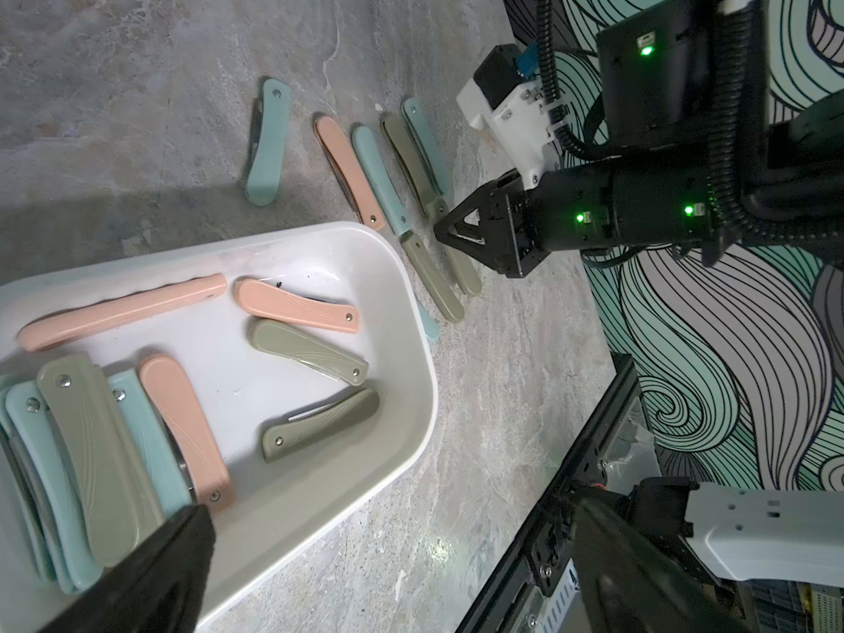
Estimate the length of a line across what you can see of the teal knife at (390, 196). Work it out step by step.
True size ≈ 20.0 cm
Edge pixels: (355, 129), (455, 322)
Size in pixels = √((455 - 355)² + (322 - 129)²) = 217 px
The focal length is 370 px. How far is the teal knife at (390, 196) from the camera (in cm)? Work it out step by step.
Distance from the camera = focal length · true size / size in pixels = 370 · 20.0 / 217 = 34.1 cm
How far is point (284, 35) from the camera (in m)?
0.309
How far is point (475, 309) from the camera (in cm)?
41.6
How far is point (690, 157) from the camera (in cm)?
21.2
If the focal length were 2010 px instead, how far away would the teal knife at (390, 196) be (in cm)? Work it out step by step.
Distance from the camera = focal length · true size / size in pixels = 2010 · 20.0 / 217 = 185.3 cm
